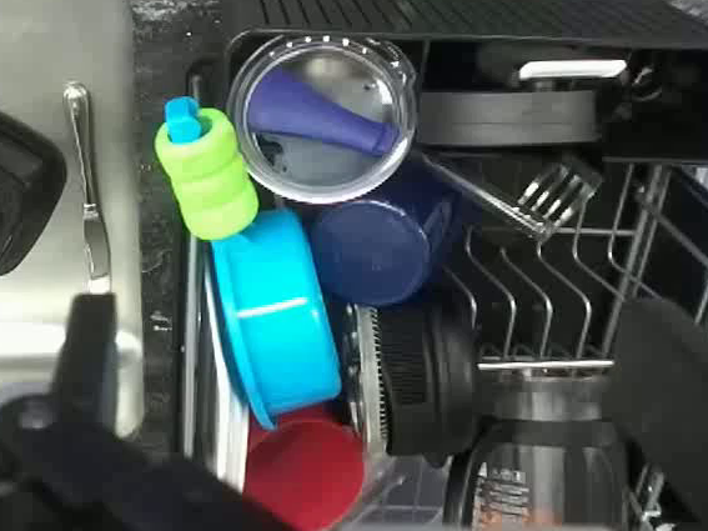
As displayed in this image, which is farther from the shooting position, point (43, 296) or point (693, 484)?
point (43, 296)

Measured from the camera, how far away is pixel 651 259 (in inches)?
23.88

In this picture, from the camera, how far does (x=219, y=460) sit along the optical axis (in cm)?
48.1

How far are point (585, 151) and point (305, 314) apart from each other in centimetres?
16.1

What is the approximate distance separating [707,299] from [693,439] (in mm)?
422

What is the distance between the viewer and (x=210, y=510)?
0.090m

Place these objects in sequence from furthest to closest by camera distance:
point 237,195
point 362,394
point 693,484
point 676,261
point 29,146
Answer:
1. point 29,146
2. point 676,261
3. point 362,394
4. point 237,195
5. point 693,484

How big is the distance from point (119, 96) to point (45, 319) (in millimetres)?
239

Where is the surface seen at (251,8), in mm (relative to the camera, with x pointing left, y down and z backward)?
(54, -136, -475)

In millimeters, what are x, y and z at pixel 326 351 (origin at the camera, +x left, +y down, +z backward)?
(14, 41, -450)

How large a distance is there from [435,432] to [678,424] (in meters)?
0.349

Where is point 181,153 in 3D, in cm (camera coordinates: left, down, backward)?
(7.7, -5.0, -40.0)

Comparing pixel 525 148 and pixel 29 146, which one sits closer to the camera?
pixel 525 148

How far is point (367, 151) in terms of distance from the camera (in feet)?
1.429

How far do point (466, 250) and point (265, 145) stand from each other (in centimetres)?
17.5

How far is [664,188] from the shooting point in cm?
58.0

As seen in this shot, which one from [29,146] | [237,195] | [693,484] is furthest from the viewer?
[29,146]

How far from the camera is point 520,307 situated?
1.913 feet

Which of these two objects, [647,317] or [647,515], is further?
[647,515]

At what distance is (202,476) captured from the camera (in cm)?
9.6

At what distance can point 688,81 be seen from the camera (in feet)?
1.570

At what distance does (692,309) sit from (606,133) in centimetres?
15.3

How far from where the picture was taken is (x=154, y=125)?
2.012ft
